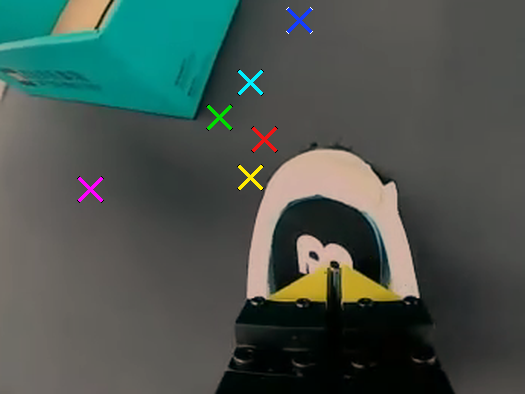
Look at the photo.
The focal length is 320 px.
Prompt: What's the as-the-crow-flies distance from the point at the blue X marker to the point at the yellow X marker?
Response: 15.6 centimetres

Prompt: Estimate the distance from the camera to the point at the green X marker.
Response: 28.0 centimetres

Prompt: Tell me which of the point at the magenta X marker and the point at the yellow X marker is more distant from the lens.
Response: the point at the magenta X marker

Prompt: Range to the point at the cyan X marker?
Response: 27.6 centimetres

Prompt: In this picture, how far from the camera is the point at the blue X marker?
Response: 27.1 centimetres

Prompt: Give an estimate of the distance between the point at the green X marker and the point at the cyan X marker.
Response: 4.2 centimetres

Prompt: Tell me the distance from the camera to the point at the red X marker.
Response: 26.5 centimetres

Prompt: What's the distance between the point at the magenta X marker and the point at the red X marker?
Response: 20.6 centimetres

